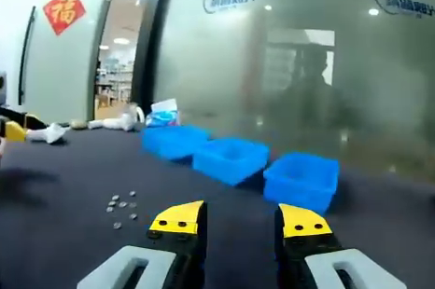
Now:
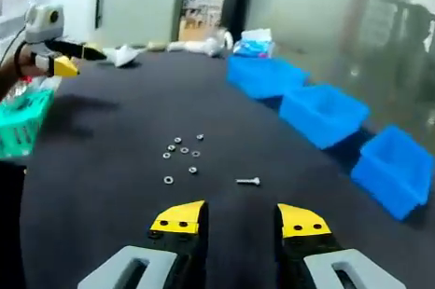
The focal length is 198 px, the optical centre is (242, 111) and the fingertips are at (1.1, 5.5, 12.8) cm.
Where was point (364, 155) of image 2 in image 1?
[269, 178]
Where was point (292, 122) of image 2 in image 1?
[205, 171]
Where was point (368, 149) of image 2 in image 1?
[272, 173]
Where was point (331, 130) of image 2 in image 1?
[240, 169]
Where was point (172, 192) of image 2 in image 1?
[121, 234]
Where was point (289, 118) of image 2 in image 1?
[202, 168]
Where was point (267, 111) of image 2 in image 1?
[182, 168]
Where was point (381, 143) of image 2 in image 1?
[282, 165]
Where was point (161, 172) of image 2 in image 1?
[109, 222]
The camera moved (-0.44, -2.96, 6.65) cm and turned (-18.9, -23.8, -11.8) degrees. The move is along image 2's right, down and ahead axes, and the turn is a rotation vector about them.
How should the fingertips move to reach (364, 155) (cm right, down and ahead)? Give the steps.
In image 1: (269, 178)
Lens distortion: too large to triangulate
Depth ≈ 22.1 cm
Right of the camera ≈ 16.1 cm
Down from the camera ≈ 5.7 cm
From the fingertips = (right, down, depth) - fingertips = (16.1, 5.7, 22.1) - (1.1, 5.5, 12.8) = (15.0, 0.2, 9.3) cm
Is that point where the fingertips would close? no
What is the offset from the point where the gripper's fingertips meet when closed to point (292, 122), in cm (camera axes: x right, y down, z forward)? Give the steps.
In image 1: (205, 171)
Lens distortion: too large to triangulate
Depth ≈ 33.6 cm
Right of the camera ≈ 8.7 cm
Down from the camera ≈ 1.9 cm
From the fingertips = (right, down, depth) - fingertips = (8.7, 1.9, 33.6) - (1.1, 5.5, 12.8) = (7.6, -3.6, 20.8) cm
Is that point where the fingertips would close? no
